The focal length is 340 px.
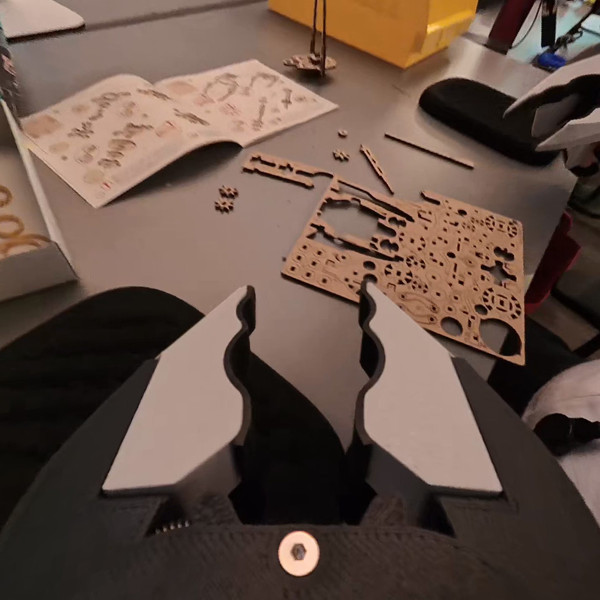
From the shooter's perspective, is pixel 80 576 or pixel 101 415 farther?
pixel 101 415

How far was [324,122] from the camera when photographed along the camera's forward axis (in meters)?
0.393

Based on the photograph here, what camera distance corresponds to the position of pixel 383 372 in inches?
3.38

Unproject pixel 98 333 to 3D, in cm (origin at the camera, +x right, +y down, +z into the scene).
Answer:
(-10.6, 1.9, 18.1)

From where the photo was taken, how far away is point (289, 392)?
0.586 ft

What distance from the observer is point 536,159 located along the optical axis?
15.76 inches

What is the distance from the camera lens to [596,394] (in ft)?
0.831

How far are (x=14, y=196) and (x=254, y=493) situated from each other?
0.269m

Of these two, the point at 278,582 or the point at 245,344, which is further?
the point at 245,344

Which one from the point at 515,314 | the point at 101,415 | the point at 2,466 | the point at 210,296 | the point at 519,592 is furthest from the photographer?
the point at 515,314

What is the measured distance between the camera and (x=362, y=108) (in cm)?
42.9

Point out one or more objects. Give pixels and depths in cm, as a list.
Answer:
- narrow toothed bar [375, 173]: 34.5 cm
- small part-built wooden model [314, 59]: 44.7 cm
- slotted strip [281, 171]: 32.2 cm
- wooden parts sheet [421, 263]: 27.3 cm
- thin wooden stick [428, 150]: 38.5 cm
- open instruction booklet [167, 118]: 31.7 cm

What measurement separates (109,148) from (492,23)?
1031 millimetres

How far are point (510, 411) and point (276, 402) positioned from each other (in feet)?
0.382

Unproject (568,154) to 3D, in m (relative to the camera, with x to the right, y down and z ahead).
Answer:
(0.244, -0.131, 0.308)

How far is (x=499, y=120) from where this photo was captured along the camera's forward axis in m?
0.419

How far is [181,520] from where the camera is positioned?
6.5 centimetres

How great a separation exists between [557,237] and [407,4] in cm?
96.2
